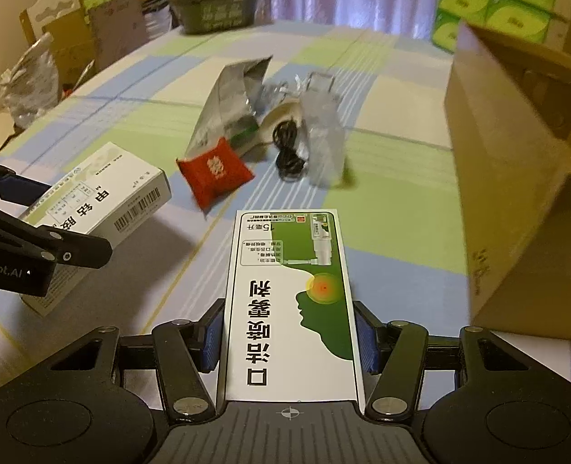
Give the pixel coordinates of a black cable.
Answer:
[286,148]

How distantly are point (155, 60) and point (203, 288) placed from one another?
1.718ft

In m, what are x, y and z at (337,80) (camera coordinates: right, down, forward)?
(0.076, -0.221, 0.458)

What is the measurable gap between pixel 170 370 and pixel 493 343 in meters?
0.082

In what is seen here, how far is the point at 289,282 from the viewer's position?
0.134 meters

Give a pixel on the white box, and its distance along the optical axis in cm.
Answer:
[109, 203], 18.9 cm

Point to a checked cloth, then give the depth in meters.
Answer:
(381, 220), 0.269 meters

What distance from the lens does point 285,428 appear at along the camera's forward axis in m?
0.053

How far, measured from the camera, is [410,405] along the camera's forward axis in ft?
0.191

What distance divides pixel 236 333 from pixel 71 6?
177.5cm

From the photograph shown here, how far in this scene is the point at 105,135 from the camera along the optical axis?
375 millimetres

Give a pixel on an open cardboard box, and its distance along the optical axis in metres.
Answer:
[540,185], 0.130 metres

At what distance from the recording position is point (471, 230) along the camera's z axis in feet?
0.768

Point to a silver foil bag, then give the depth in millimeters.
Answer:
(227, 103), 309 millimeters

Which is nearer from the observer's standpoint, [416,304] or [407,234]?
[416,304]

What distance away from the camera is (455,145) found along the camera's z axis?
322 millimetres

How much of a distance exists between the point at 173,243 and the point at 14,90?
3.835 feet

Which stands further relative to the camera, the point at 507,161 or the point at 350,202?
the point at 350,202

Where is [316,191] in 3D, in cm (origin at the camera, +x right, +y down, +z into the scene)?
(2.7, -3.5, 29.4)

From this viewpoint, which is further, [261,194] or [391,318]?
[261,194]

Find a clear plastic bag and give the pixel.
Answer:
[324,135]

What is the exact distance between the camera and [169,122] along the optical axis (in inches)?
15.22

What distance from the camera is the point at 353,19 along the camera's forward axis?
53.44 inches
